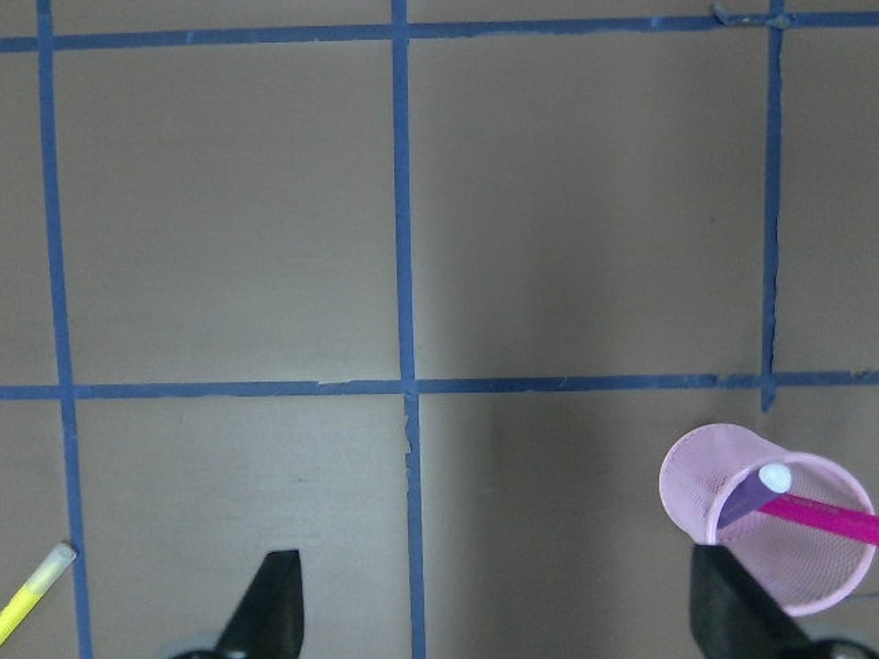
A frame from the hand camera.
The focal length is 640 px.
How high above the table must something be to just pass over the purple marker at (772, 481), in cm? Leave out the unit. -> 10.0
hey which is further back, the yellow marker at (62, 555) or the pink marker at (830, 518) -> yellow marker
